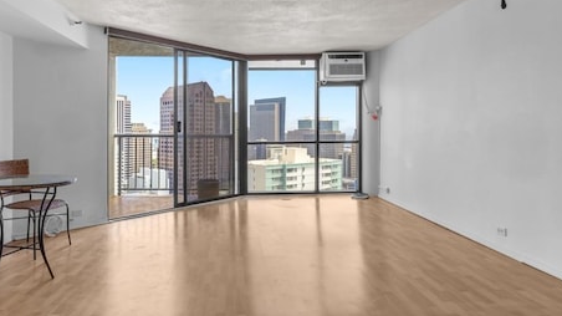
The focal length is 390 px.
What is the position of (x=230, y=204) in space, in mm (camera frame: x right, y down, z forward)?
(-795, 716, 5998)

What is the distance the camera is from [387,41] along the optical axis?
5.89 metres

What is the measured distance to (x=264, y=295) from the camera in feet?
8.78

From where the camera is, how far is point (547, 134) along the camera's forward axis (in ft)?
10.6

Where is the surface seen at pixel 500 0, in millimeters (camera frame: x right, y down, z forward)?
(1949, -1418, 3640)

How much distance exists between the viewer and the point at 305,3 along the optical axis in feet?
12.7

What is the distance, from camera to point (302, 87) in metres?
6.82

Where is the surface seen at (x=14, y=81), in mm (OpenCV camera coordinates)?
(-2869, -817, 3846)

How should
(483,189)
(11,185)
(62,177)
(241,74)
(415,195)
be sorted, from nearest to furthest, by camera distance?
(11,185) → (62,177) → (483,189) → (415,195) → (241,74)

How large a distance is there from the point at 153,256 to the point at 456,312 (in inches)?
92.9

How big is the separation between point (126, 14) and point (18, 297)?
2.89m

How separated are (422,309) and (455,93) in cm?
270

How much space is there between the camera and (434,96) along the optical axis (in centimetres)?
490

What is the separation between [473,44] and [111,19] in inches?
152

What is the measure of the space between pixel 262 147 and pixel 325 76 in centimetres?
159

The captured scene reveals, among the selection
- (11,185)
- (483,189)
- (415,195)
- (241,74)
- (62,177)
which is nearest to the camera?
(11,185)

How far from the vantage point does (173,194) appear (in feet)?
18.3

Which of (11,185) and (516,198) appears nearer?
(11,185)

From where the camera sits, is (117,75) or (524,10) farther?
(117,75)

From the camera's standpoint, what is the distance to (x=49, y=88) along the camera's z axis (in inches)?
160

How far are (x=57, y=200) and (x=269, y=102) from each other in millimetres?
4014

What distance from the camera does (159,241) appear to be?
3.87 meters

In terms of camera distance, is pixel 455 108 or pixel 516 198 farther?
pixel 455 108
